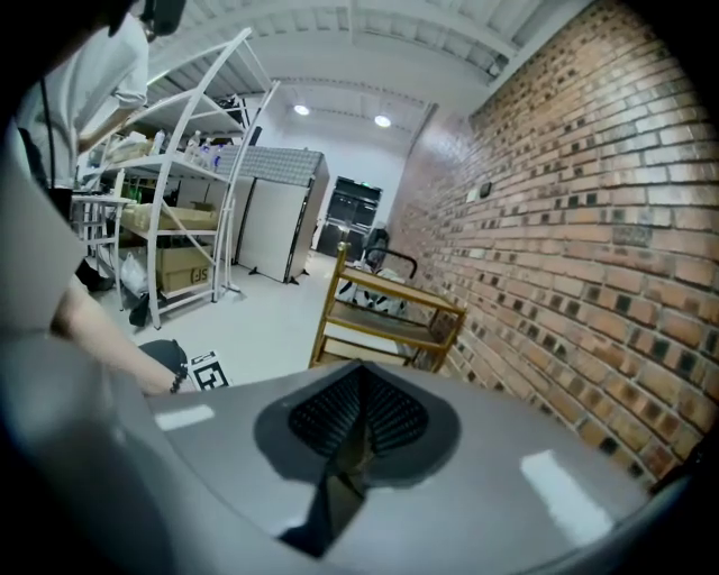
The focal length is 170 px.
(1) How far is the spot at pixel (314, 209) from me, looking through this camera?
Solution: Depth: 2.27 m.
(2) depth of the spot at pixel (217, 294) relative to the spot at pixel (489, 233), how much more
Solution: by 0.47 m
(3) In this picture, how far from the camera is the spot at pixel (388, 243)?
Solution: I'd say 3.96 m.
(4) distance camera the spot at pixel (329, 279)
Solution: Its depth is about 3.12 m.
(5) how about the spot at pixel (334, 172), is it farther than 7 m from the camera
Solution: no
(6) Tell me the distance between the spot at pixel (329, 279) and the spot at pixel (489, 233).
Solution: Roughly 2.68 m in a straight line.
